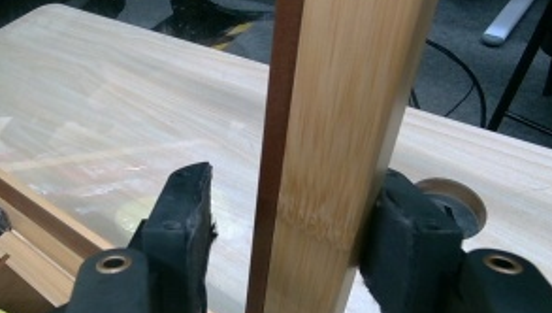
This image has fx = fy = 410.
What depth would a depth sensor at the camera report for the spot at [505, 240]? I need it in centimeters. 25.9 centimeters
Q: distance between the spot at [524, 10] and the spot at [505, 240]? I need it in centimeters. 165.2 centimeters
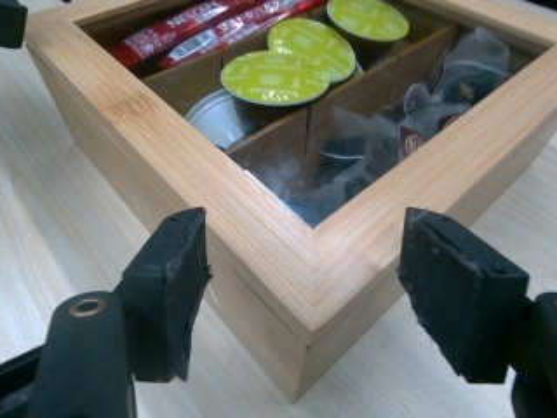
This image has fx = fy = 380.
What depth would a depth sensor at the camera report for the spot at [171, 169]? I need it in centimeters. 13.3 centimeters
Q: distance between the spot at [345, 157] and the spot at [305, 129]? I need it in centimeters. 3.0 centimeters
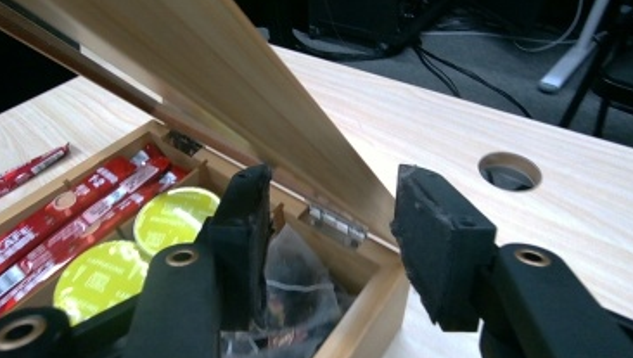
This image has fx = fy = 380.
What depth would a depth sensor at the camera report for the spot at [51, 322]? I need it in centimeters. 5.3 centimeters
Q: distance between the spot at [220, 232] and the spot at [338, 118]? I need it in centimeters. 35.3 centimeters
